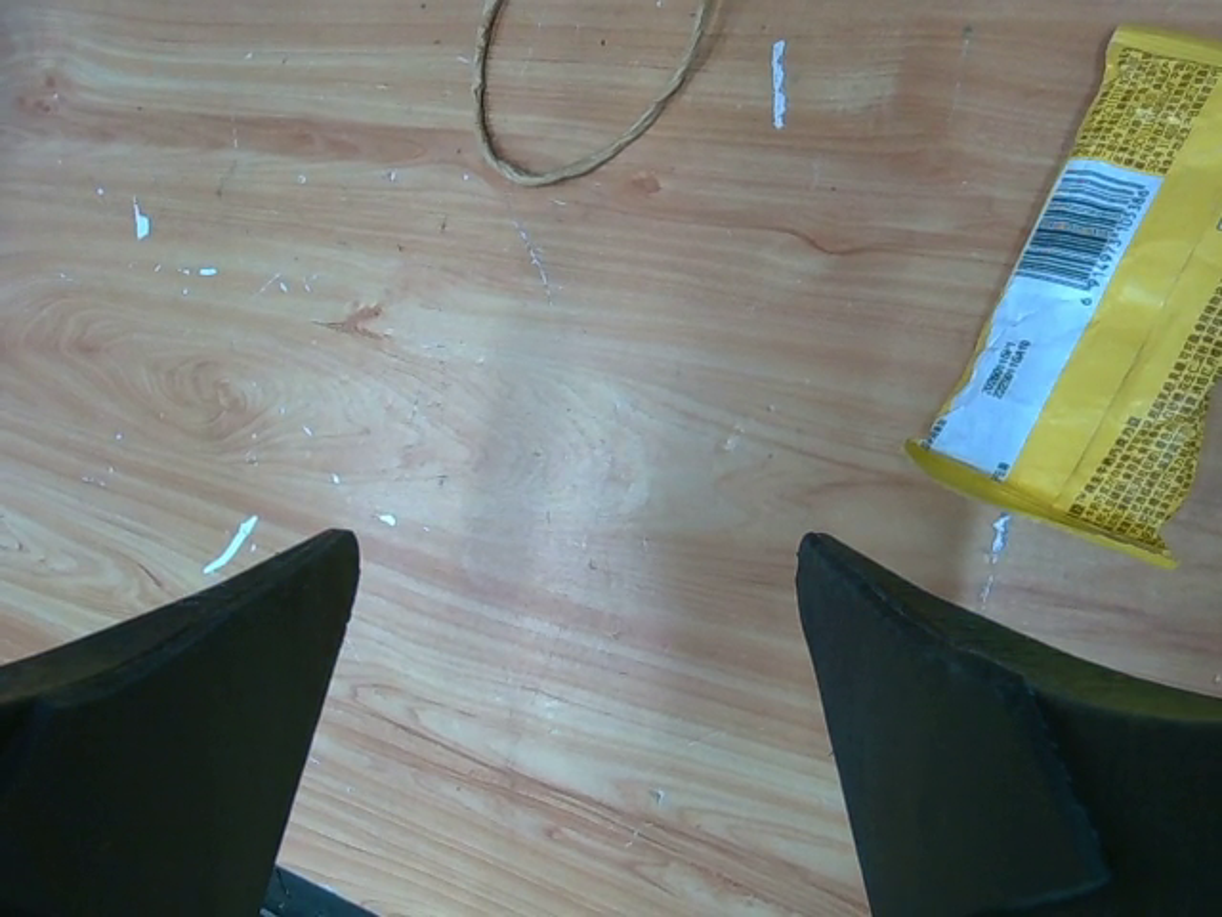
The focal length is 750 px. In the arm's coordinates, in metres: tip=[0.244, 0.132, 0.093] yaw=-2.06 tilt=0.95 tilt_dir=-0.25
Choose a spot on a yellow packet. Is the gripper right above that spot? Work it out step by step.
Yellow packet: pixel (1098, 381)
Spot straight below the gripper: (669, 528)
Error right in the image ≈ 0.107 m
Error up in the image ≈ 0.037 m
Image right, in the arm's axes = (cos(yaw), sin(yaw)) = (cos(-2.06), sin(-2.06)) = (-0.470, -0.883)
Image up, in the arm's axes = (-sin(yaw), cos(yaw)) = (0.883, -0.470)
Move = error right × image right + error up × image up = 0.107 × (-0.470, -0.883) + 0.037 × (0.883, -0.470) = (-0.018, -0.112) m
New position = tip + move = (0.244, 0.132) + (-0.018, -0.112) = (0.226, 0.020) m
Length of the move = √((-0.018)² + (-0.112)²) = 0.113 m
Lined up (within 0.02 m)? 0.113 ≥ 0.02, so no
